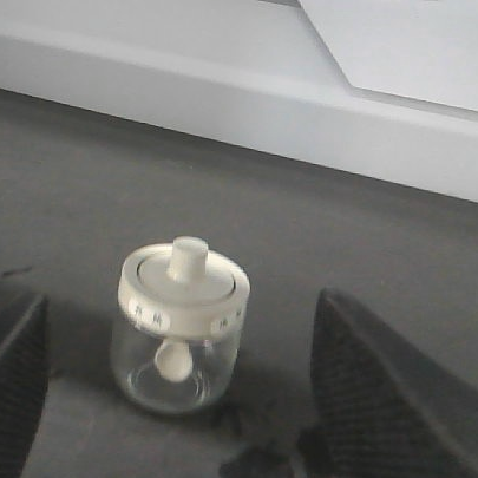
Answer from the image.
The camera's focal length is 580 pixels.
the jar, width
Tell me briefly. About 7.7 centimeters.
Estimate depth: the white back wall panel. Tell me briefly. 88.2 centimeters from the camera.
Before I go further, how long is the jar? Tell me briefly. I'd put the jar at 11.2 centimeters.
distance from camera to the jar? Tell me briefly. That's 33.0 centimeters.
